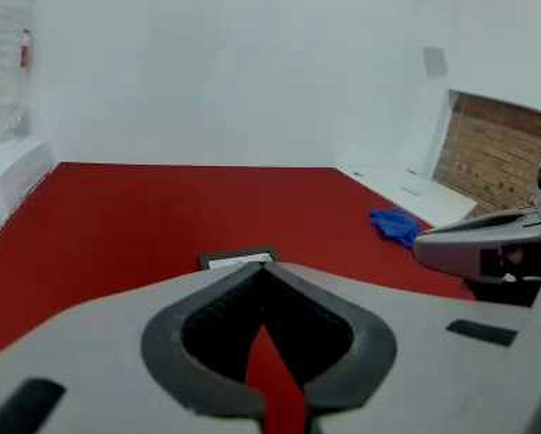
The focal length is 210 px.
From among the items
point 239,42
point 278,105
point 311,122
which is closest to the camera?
point 239,42

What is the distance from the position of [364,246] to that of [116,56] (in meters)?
0.894

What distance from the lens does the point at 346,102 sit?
897 millimetres

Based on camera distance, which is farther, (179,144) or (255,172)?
(255,172)

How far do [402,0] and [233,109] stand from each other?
1.234m

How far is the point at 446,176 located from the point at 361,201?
1.274m

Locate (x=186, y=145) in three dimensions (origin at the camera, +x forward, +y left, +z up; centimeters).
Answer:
(67.6, 30.0, 24.2)

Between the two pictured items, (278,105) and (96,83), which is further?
(278,105)

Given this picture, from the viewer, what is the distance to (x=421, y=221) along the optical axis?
0.735 meters

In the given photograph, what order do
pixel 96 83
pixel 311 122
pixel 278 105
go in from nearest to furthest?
pixel 96 83
pixel 278 105
pixel 311 122

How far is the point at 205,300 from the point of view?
0.247ft

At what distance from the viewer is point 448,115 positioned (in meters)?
1.250

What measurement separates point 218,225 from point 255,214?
0.115 meters

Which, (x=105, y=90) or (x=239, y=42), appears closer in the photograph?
(x=105, y=90)

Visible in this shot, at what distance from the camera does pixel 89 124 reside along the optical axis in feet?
1.599

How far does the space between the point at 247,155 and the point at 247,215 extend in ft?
1.165

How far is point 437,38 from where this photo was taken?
0.909m

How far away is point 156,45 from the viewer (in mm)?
443

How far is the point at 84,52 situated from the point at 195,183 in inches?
21.29

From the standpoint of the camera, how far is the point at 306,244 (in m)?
0.504

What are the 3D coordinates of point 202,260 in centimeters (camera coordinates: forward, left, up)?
(38.3, 12.2, -8.2)

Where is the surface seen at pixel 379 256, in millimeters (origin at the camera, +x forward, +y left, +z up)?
(519, -275, -108)

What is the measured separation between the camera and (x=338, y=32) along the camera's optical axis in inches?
26.28
